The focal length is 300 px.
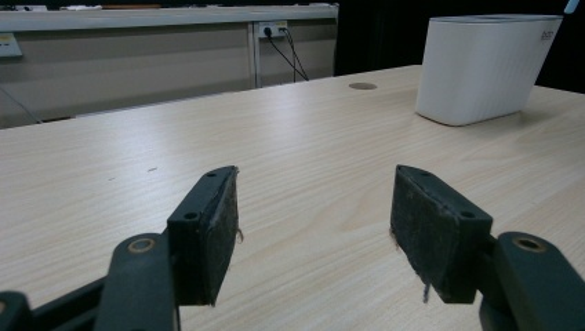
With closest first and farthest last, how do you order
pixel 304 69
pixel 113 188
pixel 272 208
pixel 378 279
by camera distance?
pixel 378 279, pixel 272 208, pixel 113 188, pixel 304 69

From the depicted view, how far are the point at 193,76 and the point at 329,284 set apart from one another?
150.1cm

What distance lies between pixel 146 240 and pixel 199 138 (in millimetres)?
260

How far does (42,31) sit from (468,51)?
143.8cm

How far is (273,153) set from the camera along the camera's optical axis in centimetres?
28.6

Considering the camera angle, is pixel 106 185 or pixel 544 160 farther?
pixel 544 160

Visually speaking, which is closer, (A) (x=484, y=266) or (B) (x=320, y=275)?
(A) (x=484, y=266)

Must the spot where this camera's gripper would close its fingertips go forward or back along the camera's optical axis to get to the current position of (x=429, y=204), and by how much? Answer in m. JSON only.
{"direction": "back", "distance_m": 0.033}

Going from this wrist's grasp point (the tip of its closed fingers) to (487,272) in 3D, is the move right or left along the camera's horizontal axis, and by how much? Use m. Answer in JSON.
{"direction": "right", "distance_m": 0.033}

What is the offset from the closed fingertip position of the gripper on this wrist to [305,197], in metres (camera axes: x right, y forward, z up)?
(0.000, 0.109, -0.018)

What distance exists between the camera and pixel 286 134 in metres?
0.327

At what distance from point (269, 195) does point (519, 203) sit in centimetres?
18.3

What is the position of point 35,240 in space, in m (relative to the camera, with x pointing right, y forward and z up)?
(-0.156, 0.180, -0.046)

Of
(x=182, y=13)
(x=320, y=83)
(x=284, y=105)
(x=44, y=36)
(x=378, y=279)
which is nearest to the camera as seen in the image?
(x=378, y=279)

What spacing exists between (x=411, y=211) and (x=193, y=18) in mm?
1486

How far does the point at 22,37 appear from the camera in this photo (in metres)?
1.101

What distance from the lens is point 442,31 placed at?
0.318 metres

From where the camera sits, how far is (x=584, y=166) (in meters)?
0.266

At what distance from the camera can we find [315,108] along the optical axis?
40.9 centimetres

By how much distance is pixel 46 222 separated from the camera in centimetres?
19.5

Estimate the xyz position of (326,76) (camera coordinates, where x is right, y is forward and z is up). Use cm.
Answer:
(22.2, 188.6, 55.6)

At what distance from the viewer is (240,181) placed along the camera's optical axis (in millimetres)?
242

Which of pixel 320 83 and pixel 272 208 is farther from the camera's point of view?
pixel 320 83

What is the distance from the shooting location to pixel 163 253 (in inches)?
2.50

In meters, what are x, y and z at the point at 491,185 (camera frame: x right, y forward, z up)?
(0.160, 0.237, -0.017)

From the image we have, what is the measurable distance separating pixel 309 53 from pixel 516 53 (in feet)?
5.035

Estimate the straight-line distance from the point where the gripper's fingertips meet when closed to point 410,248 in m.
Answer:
0.039
